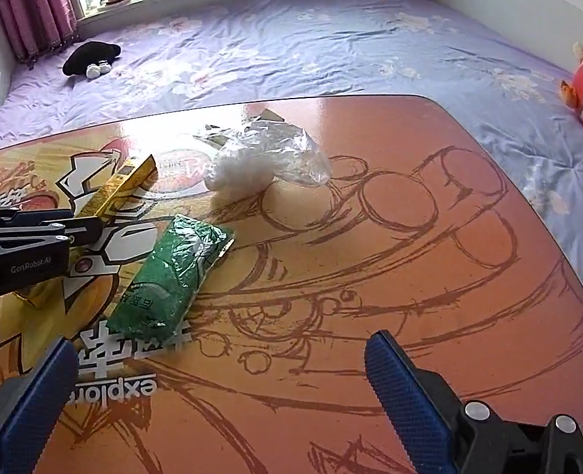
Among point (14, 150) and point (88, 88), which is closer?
point (14, 150)

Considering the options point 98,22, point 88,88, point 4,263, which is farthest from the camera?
point 98,22

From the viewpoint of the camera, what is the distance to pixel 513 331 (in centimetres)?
18.2

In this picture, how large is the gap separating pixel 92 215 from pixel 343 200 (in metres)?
0.176

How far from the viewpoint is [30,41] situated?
1.061 metres

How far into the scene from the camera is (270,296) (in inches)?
7.83

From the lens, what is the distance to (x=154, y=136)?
318 mm

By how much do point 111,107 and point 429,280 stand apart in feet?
3.244

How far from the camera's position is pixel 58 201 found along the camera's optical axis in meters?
0.252

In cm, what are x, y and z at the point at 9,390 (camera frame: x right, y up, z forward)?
(-7.2, -4.2, 6.8)

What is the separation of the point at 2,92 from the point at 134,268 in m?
1.384

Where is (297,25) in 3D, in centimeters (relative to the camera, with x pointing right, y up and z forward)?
(5.5, 83.1, 126.4)

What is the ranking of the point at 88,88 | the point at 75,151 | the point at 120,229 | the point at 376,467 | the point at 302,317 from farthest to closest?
1. the point at 88,88
2. the point at 75,151
3. the point at 120,229
4. the point at 302,317
5. the point at 376,467

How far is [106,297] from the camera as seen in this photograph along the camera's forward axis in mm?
193

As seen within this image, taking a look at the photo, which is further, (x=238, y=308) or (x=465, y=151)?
(x=465, y=151)

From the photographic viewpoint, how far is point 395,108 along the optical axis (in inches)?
14.18

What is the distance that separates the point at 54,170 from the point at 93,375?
0.221 metres

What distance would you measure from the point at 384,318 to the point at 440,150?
7.35 inches

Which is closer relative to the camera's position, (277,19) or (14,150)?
(14,150)

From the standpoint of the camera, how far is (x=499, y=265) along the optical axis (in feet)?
0.709

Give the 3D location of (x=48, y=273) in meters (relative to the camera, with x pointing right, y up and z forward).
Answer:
(-0.107, -0.017, 0.136)

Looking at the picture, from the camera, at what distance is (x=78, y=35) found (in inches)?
49.82

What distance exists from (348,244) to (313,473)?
0.444ft
